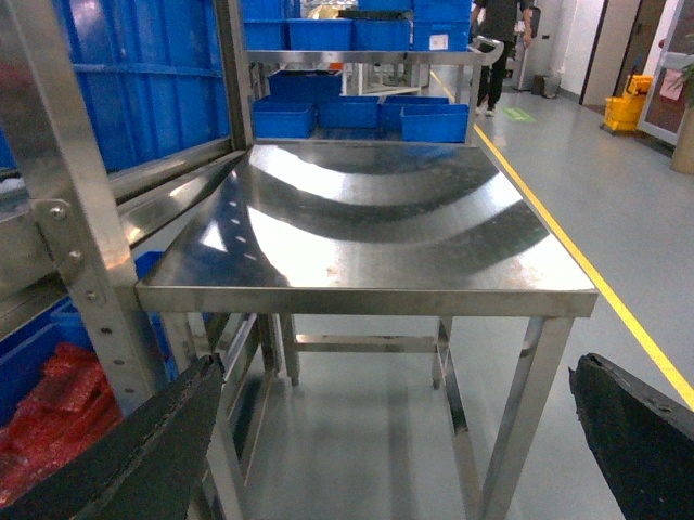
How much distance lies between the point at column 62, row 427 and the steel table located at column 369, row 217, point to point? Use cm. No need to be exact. Approx. 71 centimeters
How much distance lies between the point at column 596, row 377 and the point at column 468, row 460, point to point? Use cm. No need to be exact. Approx. 101 centimeters
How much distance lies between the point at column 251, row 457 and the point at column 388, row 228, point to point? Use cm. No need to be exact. Approx. 81 centimeters
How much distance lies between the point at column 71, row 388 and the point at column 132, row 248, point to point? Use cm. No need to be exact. Approx. 57 centimeters
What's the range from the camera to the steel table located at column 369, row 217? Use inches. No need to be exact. Approx. 28 inches
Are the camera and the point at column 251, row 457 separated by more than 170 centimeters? Nope
